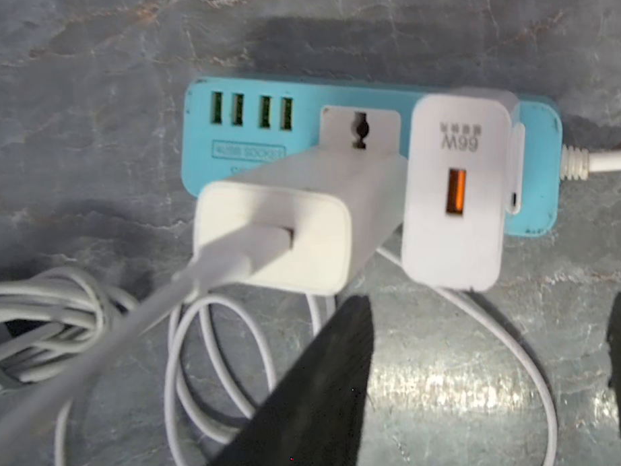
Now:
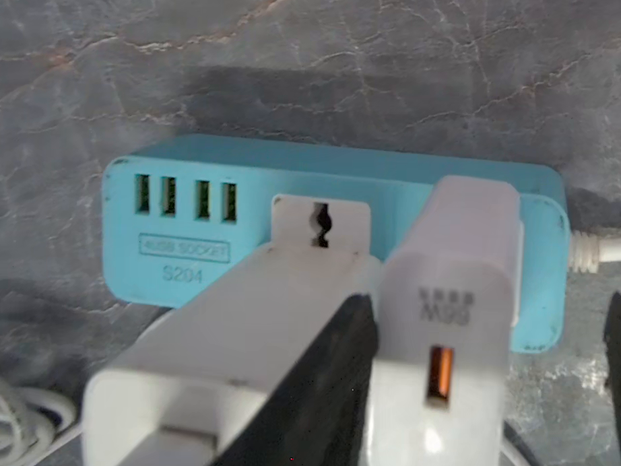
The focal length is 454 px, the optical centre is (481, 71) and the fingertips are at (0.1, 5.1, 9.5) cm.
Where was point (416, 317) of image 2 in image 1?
[438, 146]
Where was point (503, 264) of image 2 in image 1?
[504, 107]
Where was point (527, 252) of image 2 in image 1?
[527, 149]
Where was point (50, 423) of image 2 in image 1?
[121, 315]
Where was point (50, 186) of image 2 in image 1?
[131, 120]
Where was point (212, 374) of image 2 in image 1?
[291, 185]
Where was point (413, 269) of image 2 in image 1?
[436, 110]
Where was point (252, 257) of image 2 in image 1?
[304, 151]
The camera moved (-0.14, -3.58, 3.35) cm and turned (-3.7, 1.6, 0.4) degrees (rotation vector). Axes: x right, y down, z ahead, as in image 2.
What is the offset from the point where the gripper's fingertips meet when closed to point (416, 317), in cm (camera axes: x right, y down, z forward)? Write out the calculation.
Same point in image 1: (438, 146)
Lens distortion: small
Without the rotation = (438, 146) rotated by (3.7, -1.6, -0.4) degrees = (426, 117)
Shift in y = 117 − 317 = -200 px
Pixels from centre = 117 − 71 = 46 px
Depth = (focal length × move down − pixels from centre × move ahead) / shift = (454 × (-3.58) − 46 × 3.35) / (-200) = (-1625.32 − 154.1) / (-200) = -1779.42 / (-200) = 8.9 cm
Right of the camera ≈ -1.3 cm
Down from the camera ≈ 4.5 cm
From the fingertips = (right, down, depth) − fingertips = (-1.3, 4.5, 8.9) − (0.1, 5.1, 9.5) = (-1.4, -0.6, -0.6) cm
Would the fingertips close on that exact spot? yes
